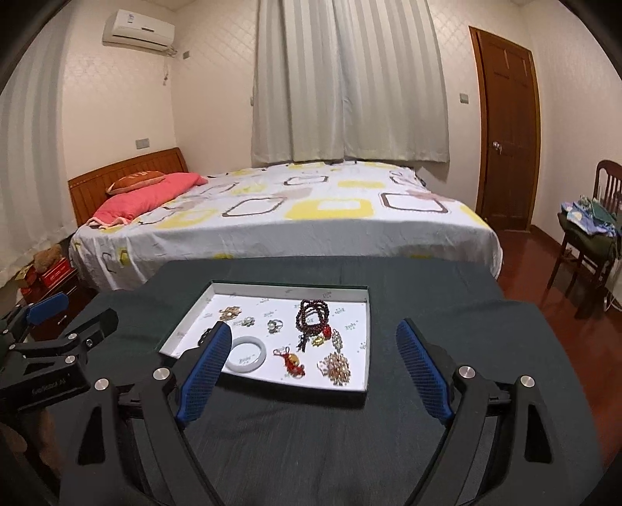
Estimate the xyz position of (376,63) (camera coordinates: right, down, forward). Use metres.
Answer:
(0.488, -1.537, 1.336)

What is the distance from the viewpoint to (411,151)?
65.21 inches

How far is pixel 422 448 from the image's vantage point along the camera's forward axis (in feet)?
0.613

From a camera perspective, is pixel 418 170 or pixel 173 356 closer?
pixel 173 356

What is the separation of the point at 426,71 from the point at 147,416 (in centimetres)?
221.9

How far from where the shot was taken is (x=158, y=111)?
158.4cm

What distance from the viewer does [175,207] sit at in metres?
1.070

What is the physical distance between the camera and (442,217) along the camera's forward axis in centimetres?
60.5

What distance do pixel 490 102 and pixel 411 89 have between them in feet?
2.592

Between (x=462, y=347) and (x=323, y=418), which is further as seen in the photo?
(x=462, y=347)

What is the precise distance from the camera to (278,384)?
0.258 meters

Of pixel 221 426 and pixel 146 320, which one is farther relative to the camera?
pixel 146 320

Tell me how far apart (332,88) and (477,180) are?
59.07 inches

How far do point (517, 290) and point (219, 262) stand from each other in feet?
5.460

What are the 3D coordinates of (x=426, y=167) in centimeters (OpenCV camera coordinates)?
(95.2, -79.1, 175.2)

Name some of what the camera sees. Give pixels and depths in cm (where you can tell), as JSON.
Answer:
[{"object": "ring", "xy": [274, 325]}, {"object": "red charm", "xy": [292, 360], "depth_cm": 31.6}, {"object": "dark red bead bracelet", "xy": [313, 313]}, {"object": "white bangle", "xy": [249, 353]}, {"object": "dark cloth table", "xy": [311, 436], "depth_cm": 22.3}, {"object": "gold brooch", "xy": [229, 311], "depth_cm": 43.0}]

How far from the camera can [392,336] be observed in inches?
13.88

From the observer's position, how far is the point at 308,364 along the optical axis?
0.320 m
